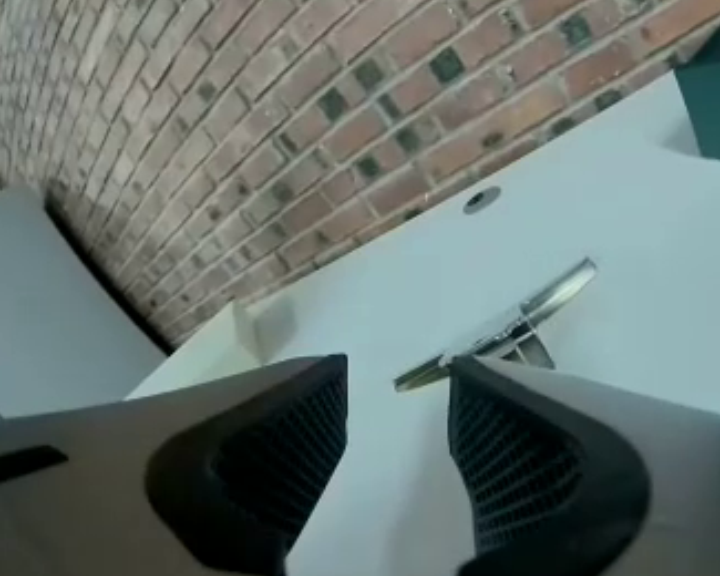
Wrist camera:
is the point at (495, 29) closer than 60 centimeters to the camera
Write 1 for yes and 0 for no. 1
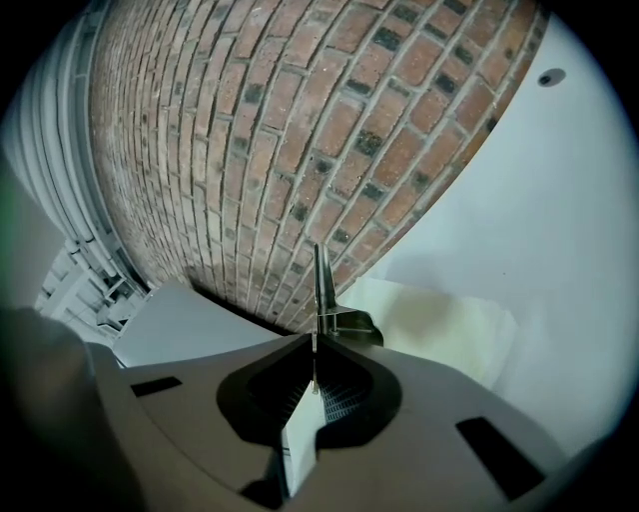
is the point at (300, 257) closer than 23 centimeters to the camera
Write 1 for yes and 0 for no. 0
